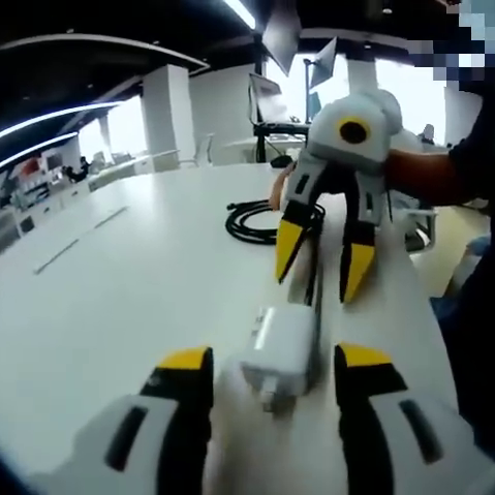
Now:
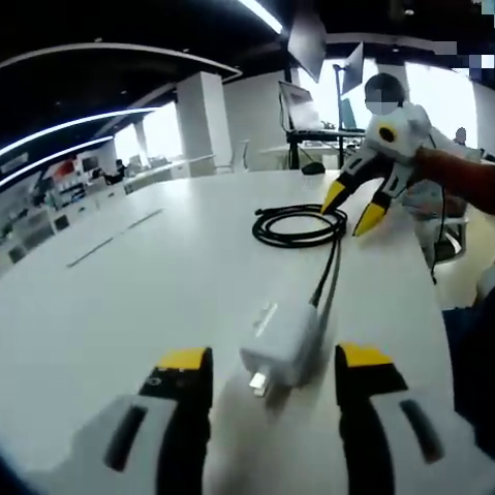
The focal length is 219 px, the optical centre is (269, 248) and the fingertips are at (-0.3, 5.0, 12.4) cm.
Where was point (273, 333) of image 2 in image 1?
[274, 344]
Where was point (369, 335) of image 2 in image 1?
[364, 333]
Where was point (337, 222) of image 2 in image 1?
[315, 217]
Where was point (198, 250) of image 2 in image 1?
[169, 250]
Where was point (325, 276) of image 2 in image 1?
[313, 275]
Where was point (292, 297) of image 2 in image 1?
[275, 295]
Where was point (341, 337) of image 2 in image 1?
[337, 336]
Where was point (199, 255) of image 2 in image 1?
[171, 255]
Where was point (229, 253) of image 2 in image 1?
[203, 252]
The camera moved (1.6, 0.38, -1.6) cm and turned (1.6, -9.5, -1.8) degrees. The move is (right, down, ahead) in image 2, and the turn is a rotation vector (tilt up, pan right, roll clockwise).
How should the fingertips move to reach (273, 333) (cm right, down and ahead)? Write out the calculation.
Same point in image 1: (274, 344)
Lens distortion: small
Without the rotation = (274, 344) rotated by (-1.6, 9.5, 1.8) degrees = (308, 354)
Parallax in x = 308 - 273 = 35 px
Pixels from centre = 308 - 269 = 39 px
Depth = (focal length * move right - pixels from centre * move ahead) / parallax = (219 * 1.6 - 39 * (-1.6)) / 35 = (350.4 - (-62.4)) / 35 = 412.8 / 35 = 11.8 cm
Right of the camera ~ 0.2 cm
Down from the camera ~ 4.8 cm
Offset = (right, down, depth) - fingertips = (0.2, 4.8, 11.8) - (-0.3, 5.0, 12.4) = (0.5, -0.2, -0.6) cm
If I closed now, would that point be between the fingertips? yes
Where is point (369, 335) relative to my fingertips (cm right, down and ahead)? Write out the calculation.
Same point in image 1: (364, 333)
Lens distortion: large, but it has little effect on this depth
Without the rotation = (364, 333) rotated by (-1.6, 9.5, 1.8) degrees = (409, 352)
Parallax in x = 409 - 369 = 40 px
Pixels from centre = 409 - 269 = 140 px
Depth = (focal length * move right - pixels from centre * move ahead) / parallax = (219 * 1.6 - 140 * (-1.6)) / 40 = (350.4 - (-224)) / 40 = 574.4 / 40 = 14.4 cm
Right of the camera ~ 7.6 cm
Down from the camera ~ 6.5 cm
Offset = (right, down, depth) - fingertips = (7.6, 6.5, 14.4) - (-0.3, 5.0, 12.4) = (7.9, 1.5, 2.0) cm
If I closed now, would that point be between the fingertips? no
